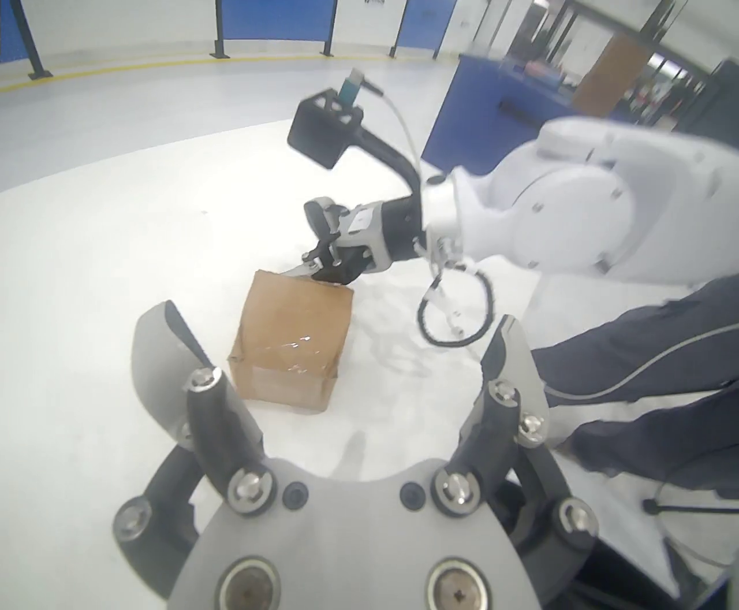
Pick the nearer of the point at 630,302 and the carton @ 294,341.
It's the carton @ 294,341.
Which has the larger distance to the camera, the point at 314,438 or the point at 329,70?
Probably the point at 329,70.
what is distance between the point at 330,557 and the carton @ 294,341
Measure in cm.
Around 15.5cm.
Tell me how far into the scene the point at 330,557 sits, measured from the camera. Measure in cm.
It's about 4.9cm away.
